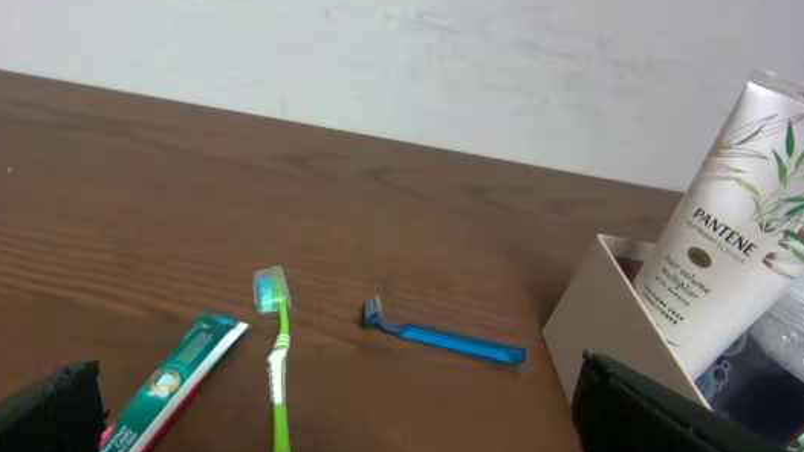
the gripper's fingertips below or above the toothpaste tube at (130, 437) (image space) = Above
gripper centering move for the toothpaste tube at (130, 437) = Left: 9.1 cm, down: 12.3 cm
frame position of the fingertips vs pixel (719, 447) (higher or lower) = Higher
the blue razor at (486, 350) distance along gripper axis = 18.6 cm
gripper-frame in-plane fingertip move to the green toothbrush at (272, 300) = Left: 3.7 cm, down: 12.8 cm
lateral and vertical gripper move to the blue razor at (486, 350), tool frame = Right: 10.6 cm, down: 16.0 cm
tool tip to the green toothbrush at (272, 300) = 24.0 cm
